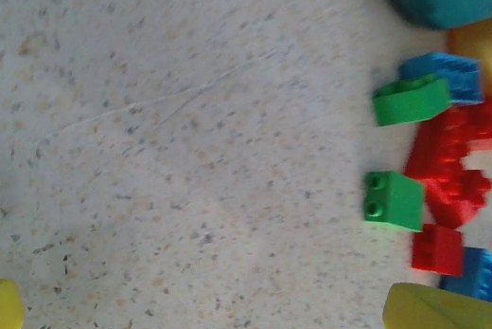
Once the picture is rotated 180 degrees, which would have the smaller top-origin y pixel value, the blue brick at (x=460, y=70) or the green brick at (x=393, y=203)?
the green brick
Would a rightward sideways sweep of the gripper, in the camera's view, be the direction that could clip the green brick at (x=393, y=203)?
yes
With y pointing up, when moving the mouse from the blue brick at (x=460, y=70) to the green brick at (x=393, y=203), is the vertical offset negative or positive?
negative
